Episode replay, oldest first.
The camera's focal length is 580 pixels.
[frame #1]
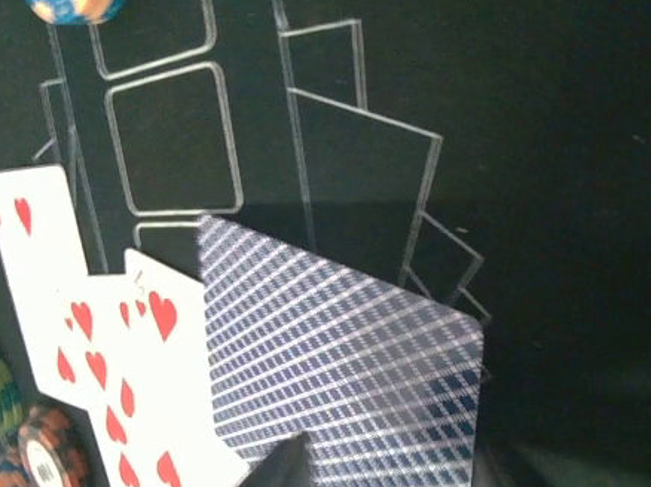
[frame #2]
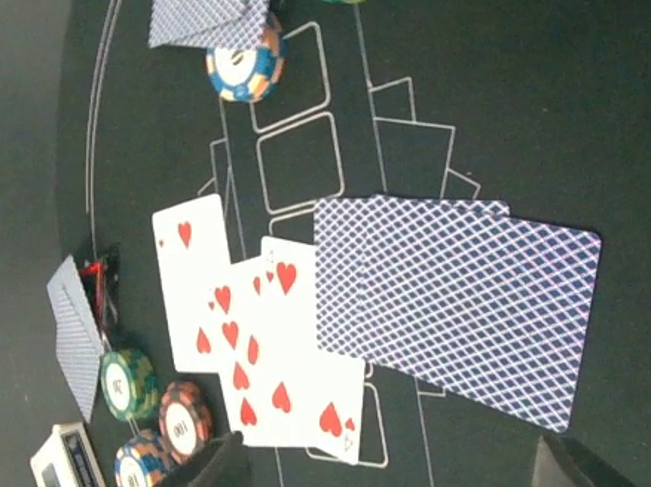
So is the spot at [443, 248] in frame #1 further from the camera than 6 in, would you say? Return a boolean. False
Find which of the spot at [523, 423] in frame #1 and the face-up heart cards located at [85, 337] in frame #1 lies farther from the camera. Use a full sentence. Between the spot at [523, 423] in frame #1 and the face-up heart cards located at [85, 337] in frame #1, the more distant from the lens is the face-up heart cards located at [85, 337] in frame #1.
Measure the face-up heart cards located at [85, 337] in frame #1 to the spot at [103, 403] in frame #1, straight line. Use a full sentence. As the crow flies, the face-up heart cards located at [85, 337] in frame #1 to the spot at [103, 403] in frame #1 is 0.9 in.
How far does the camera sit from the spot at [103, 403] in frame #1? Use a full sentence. The camera depth at the spot at [103, 403] in frame #1 is 7.9 in.
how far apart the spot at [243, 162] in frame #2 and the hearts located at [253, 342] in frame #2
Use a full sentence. A straight line from the spot at [243, 162] in frame #2 to the hearts located at [253, 342] in frame #2 would be 3.2 in long.
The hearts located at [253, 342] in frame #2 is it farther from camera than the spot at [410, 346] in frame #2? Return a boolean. True
